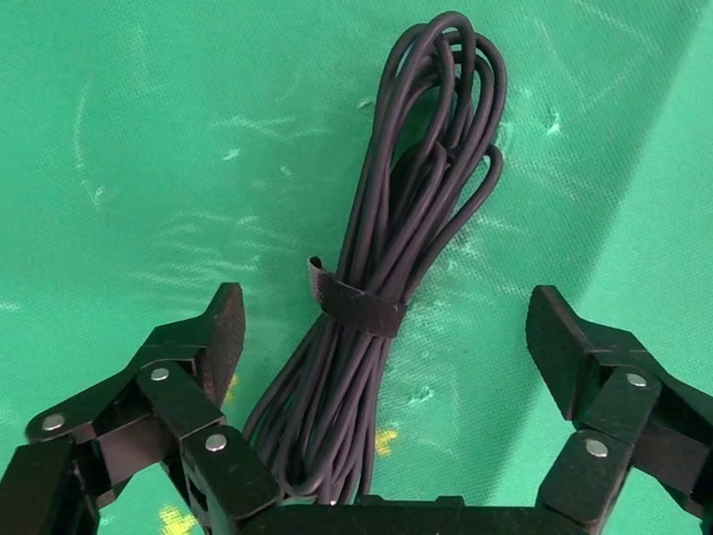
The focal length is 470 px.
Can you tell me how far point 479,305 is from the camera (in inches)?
6.86

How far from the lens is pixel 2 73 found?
0.162 m

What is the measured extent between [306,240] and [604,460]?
116mm

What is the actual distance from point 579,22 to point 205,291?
0.510ft

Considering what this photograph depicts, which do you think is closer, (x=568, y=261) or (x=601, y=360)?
(x=601, y=360)

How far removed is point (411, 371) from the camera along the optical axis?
0.587ft

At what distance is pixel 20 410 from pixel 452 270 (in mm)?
184

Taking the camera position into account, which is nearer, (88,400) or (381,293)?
(88,400)

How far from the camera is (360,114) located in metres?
0.161

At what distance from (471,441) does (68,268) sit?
0.168 m

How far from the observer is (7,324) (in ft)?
0.617

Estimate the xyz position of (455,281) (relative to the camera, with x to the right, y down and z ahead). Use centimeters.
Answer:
(3.6, 0.5, 17.2)

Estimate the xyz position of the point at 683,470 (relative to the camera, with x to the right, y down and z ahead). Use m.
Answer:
(0.069, 0.043, 0.104)

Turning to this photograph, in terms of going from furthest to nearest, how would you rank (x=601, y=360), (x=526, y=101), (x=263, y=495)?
1. (x=526, y=101)
2. (x=601, y=360)
3. (x=263, y=495)

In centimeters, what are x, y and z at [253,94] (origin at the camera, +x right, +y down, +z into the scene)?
(-3.5, -5.8, 16.1)

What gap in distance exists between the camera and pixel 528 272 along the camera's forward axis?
0.173m

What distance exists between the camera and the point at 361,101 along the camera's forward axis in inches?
6.31

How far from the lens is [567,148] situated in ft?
0.531

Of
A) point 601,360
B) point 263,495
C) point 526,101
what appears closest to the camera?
point 263,495

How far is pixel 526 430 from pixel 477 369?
0.104ft

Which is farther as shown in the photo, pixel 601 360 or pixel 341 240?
pixel 341 240

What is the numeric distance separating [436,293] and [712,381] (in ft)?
0.357

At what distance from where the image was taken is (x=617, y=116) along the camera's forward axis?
0.518ft
